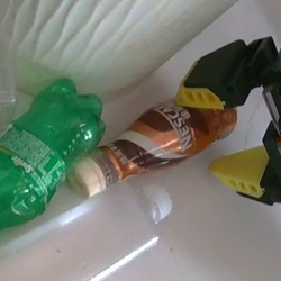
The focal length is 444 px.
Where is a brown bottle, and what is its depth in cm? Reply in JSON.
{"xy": [153, 142], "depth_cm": 36.4}
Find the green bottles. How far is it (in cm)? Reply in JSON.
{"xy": [25, 173], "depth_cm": 29.4}
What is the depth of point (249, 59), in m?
0.329
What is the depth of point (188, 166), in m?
0.435
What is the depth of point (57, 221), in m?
0.357
